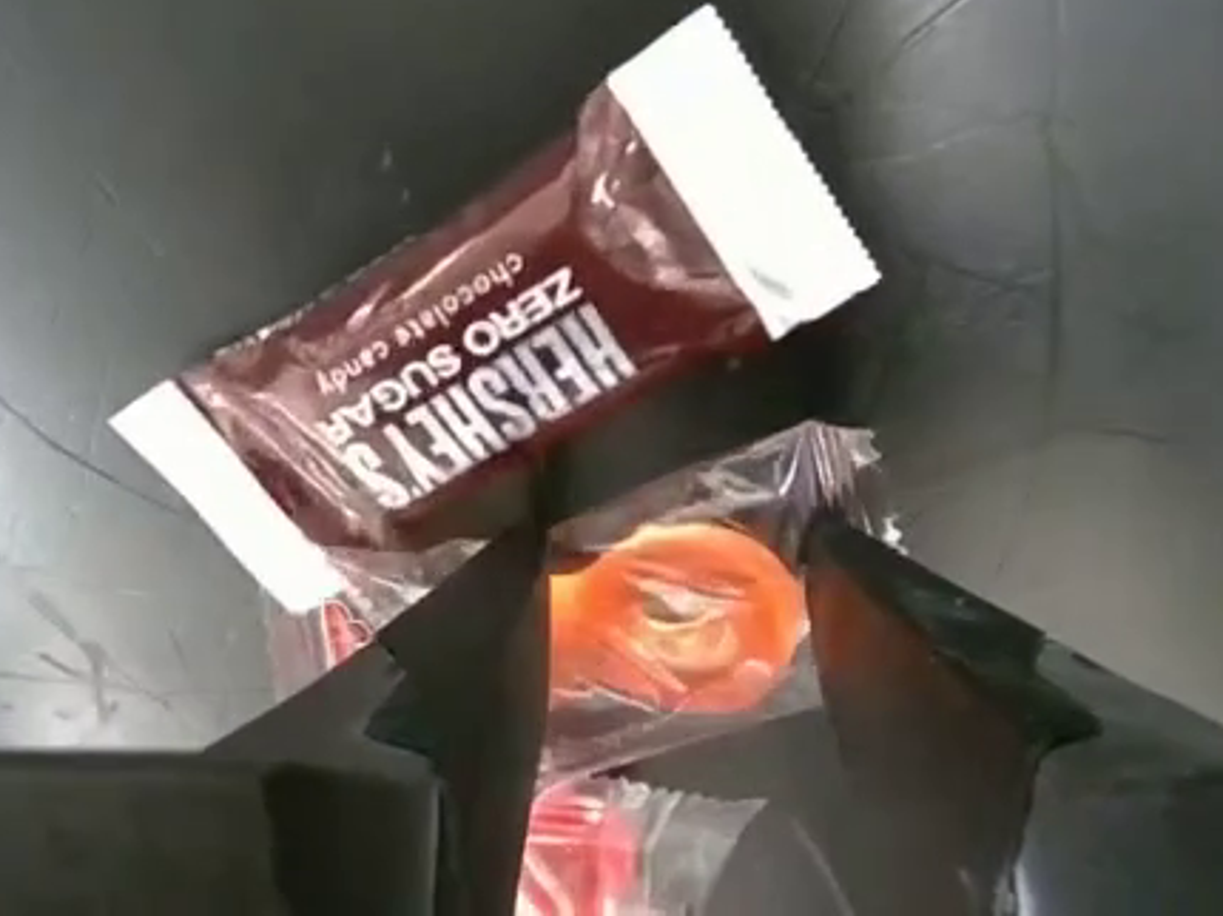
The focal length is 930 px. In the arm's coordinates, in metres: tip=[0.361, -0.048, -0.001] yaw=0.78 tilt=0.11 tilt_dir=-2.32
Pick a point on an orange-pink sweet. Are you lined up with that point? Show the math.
Orange-pink sweet: at (666, 601)
Going straight down, the gripper lands at: (676, 564)
Error right in the image ≈ -0.001 m
Error up in the image ≈ -0.003 m
Image right, in the arm's axes = (cos(yaw), sin(yaw)) = (cos(0.78), sin(0.78)) = (0.711, 0.703)
Image up, in the arm's axes = (-sin(yaw), cos(yaw)) = (-0.703, 0.711)
Move = error right × image right + error up × image up = -0.001 × (0.711, 0.703) + (-0.003) × (-0.703, 0.711) = (0.001, -0.003) m
Target = tip + move = (0.361, -0.048) + (0.001, -0.003) = (0.362, -0.051) m
Length of the move = √(0.001² + (-0.003)²) = 0.003 m
Lined up (within 0.02 m)? 0.003 < 0.02, so yes
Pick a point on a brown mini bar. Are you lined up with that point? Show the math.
Brown mini bar: at (490, 405)
Going straight down, the gripper lands at: (676, 564)
Error right in the image ≈ -0.020 m
Error up in the image ≈ 0.021 m
Image right, in the arm's axes = (cos(yaw), sin(yaw)) = (cos(0.78), sin(0.78)) = (0.711, 0.703)
Image up, in the arm's axes = (-sin(yaw), cos(yaw)) = (-0.703, 0.711)
Move = error right × image right + error up × image up = -0.020 × (0.711, 0.703) + 0.021 × (-0.703, 0.711) = (-0.029, 0.001) m
Target = tip + move = (0.361, -0.048) + (-0.029, 0.001) = (0.332, -0.047) m
Length of the move = √((-0.029)² + 0.001²) = 0.029 m
Lined up (within 0.02 m)? 0.029 ≥ 0.02, so no
